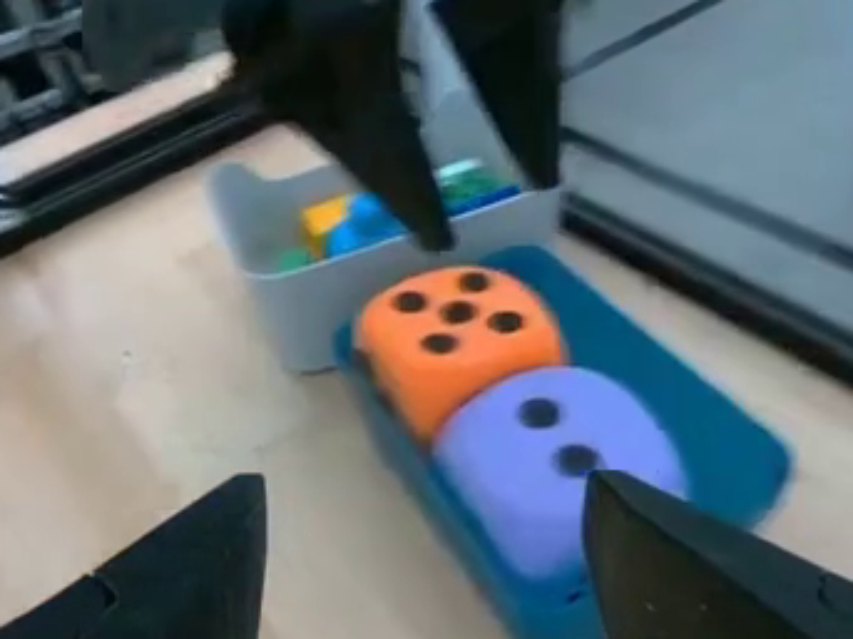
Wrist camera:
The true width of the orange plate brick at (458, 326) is 8.5 cm.
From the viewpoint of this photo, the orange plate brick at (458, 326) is 36.4 cm away.
